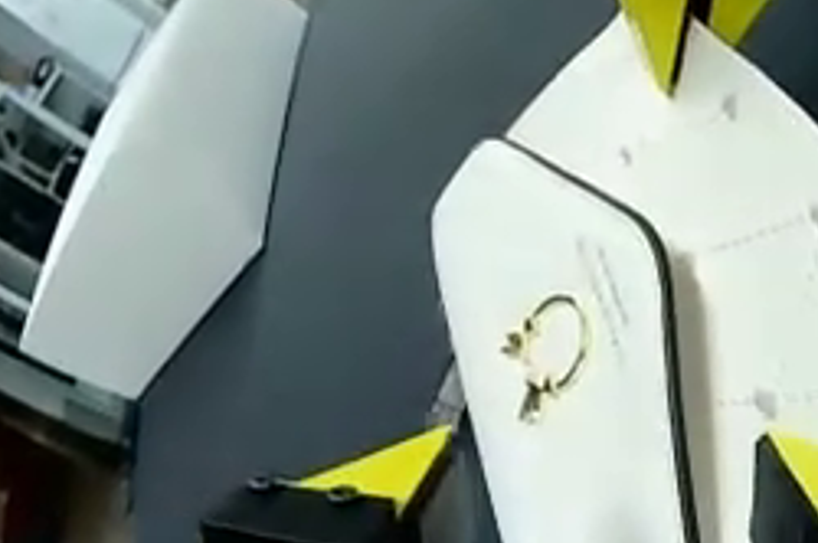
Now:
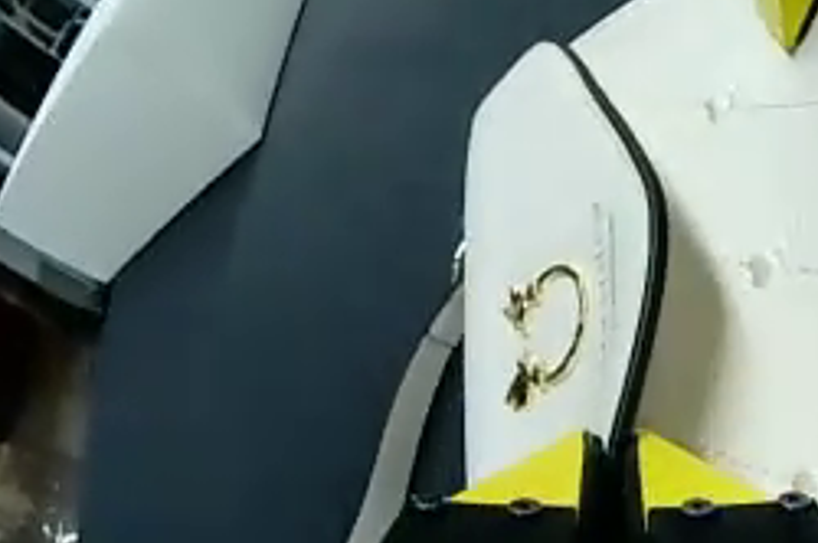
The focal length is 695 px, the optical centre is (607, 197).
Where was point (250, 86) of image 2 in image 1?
[247, 198]
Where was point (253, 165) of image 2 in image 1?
[260, 271]
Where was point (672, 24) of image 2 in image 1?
[587, 89]
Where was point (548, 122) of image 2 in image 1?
[504, 197]
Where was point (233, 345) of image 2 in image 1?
[262, 434]
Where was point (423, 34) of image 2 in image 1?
[397, 131]
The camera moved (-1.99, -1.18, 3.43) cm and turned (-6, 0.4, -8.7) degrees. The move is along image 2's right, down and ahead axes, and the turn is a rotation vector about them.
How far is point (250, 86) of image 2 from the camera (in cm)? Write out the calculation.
In image 1: (247, 198)
Lens distortion: too large to triangulate
Depth ≈ 46.8 cm
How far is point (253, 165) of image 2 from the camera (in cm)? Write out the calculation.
In image 1: (260, 271)
Lens distortion: too large to triangulate
Depth ≈ 45.4 cm
